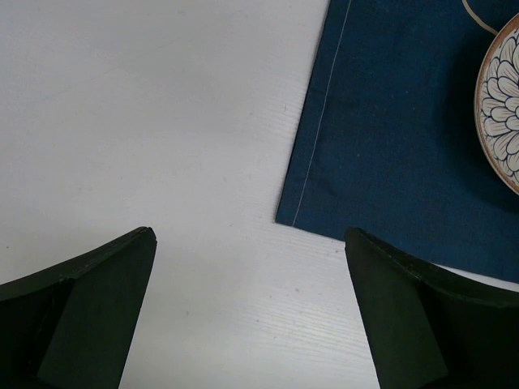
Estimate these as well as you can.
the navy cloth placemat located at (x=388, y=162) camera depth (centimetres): 32
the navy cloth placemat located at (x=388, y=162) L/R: right
